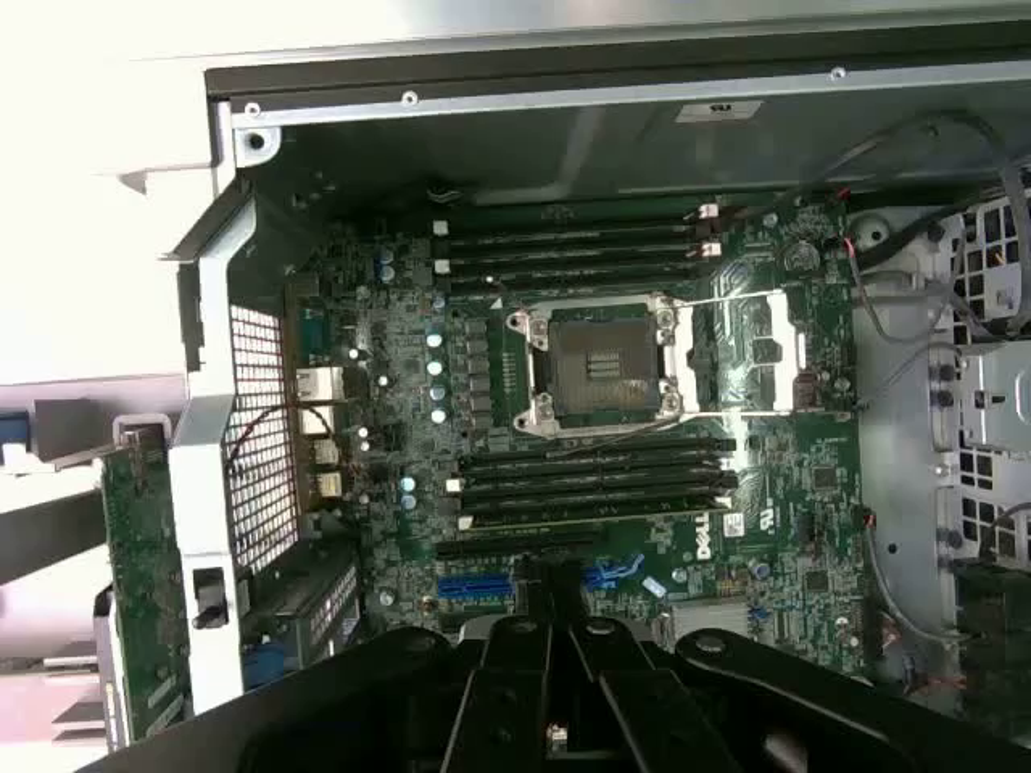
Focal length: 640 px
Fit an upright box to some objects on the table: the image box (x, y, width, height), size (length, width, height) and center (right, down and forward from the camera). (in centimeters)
green circuit board: [293, 196, 574, 477], [29.9, 26.1, 6.5], [4.2, 3.1, 33.7] cm

